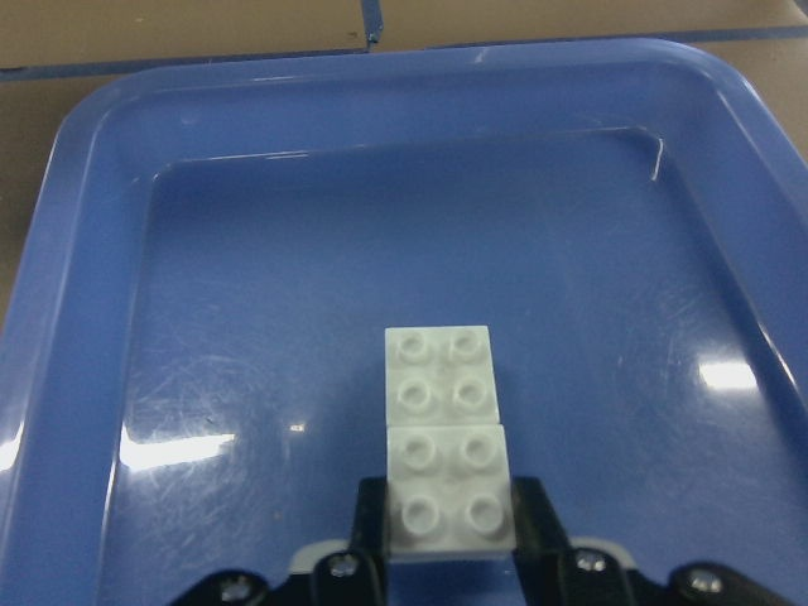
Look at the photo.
Operator: Please tell me whether the tray or the white block at (438, 369) is farther from the camera.
Robot: The tray is the more distant one.
Operator: Do you know how wide the white block at (438, 369) is?
Robot: Approximately 3.1 cm.
Operator: If I drew a straight line from the tray at (596, 201) to the white block at (438, 369), how long would it be?
Robot: Roughly 11.3 cm in a straight line.
